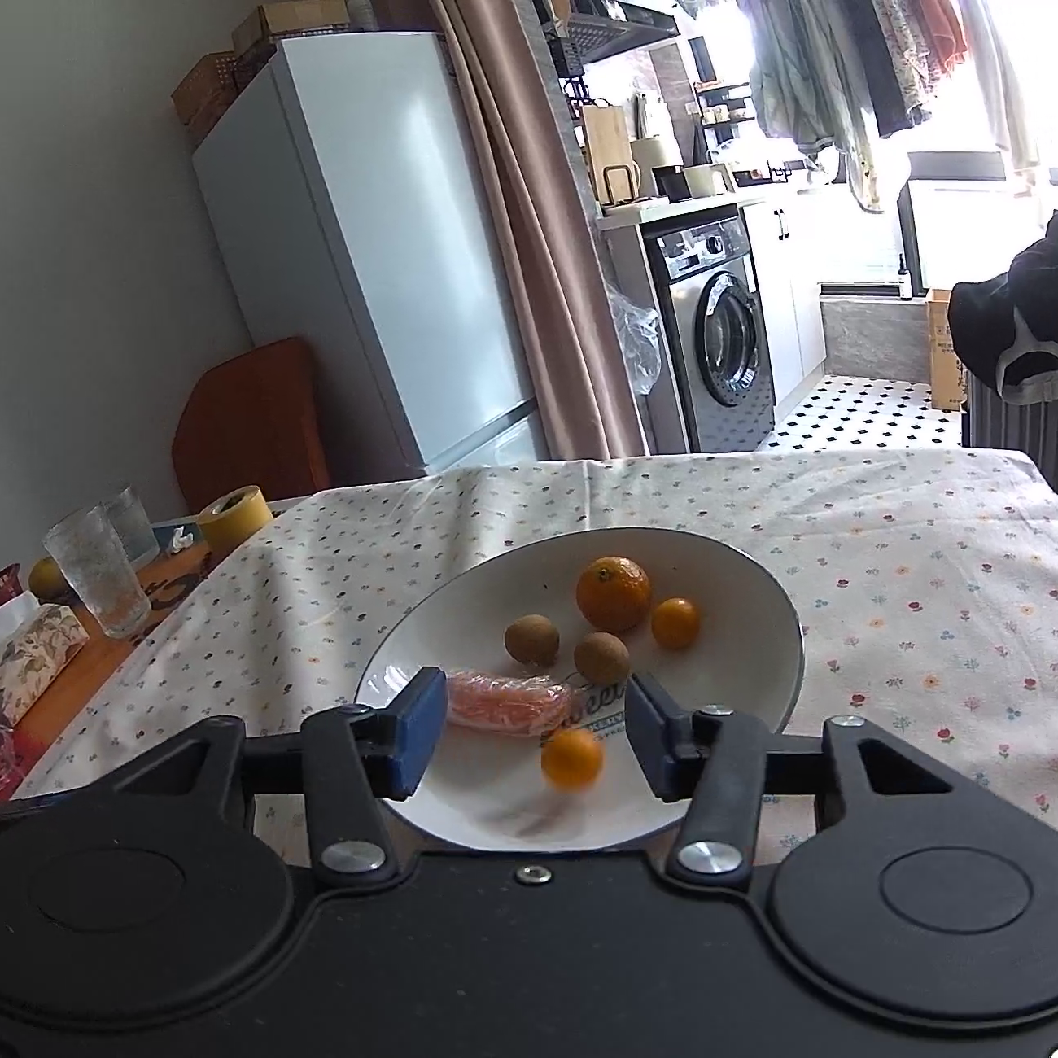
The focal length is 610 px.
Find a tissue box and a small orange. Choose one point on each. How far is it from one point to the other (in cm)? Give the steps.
Tissue box: pixel (33, 655), depth ≈ 43.4 cm
Small orange: pixel (612, 592), depth ≈ 30.1 cm
Gap across the image ≈ 53.4 cm
Depth gap = 43.4 - 30.1 = 13.3 cm
Total distance = sqrt(gap across the image^2 + depth gap^2) = sqrt(53.4^2 + 13.3^2) = 55.0 cm
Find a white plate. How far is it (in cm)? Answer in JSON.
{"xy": [485, 795], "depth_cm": 24.2}
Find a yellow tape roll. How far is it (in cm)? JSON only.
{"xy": [241, 512], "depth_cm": 56.4}
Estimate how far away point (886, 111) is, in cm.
124.3
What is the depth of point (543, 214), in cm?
112.8
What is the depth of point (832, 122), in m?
1.383
